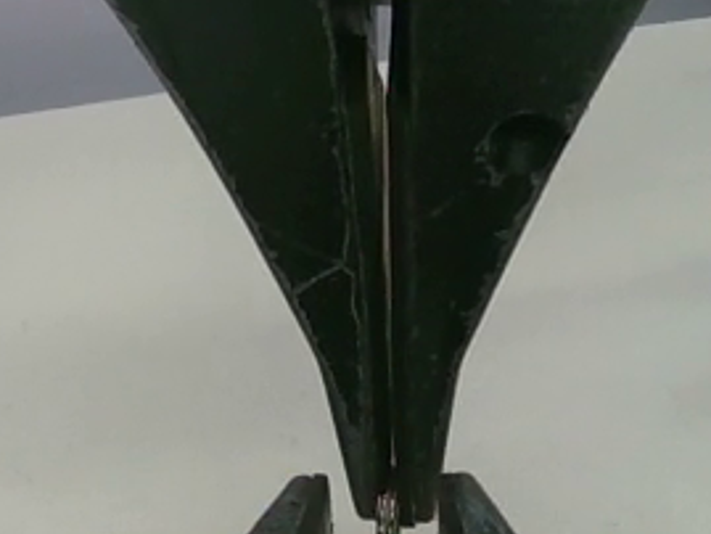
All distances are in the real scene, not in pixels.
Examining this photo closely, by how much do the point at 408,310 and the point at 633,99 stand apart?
44.3 centimetres

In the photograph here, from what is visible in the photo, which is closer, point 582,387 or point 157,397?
point 582,387

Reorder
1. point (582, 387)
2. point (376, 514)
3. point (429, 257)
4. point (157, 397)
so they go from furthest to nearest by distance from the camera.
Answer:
1. point (157, 397)
2. point (582, 387)
3. point (376, 514)
4. point (429, 257)

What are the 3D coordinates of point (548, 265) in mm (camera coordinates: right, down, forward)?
(83, 0, 441)

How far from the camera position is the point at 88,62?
0.705 metres

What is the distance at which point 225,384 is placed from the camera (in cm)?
42.0

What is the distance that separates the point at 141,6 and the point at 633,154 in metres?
0.436

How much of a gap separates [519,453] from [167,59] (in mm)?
289

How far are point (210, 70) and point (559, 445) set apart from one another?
0.289 meters

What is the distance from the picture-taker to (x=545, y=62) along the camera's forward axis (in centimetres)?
9.3

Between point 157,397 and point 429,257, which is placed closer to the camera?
point 429,257

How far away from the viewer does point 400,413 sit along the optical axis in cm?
13.9

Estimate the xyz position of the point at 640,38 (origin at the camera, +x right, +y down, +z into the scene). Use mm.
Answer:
(160, -127, 584)

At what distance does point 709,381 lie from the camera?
37.1cm

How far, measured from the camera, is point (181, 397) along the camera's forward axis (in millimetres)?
419

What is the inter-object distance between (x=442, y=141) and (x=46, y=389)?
370 mm

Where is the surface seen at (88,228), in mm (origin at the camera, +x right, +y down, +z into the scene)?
(-136, -19, 535)

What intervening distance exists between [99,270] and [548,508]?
261 mm

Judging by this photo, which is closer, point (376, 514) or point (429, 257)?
point (429, 257)

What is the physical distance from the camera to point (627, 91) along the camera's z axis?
0.541m

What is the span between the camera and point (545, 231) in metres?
0.460

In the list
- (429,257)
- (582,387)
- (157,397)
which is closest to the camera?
(429,257)

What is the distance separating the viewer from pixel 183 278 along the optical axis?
1.590ft
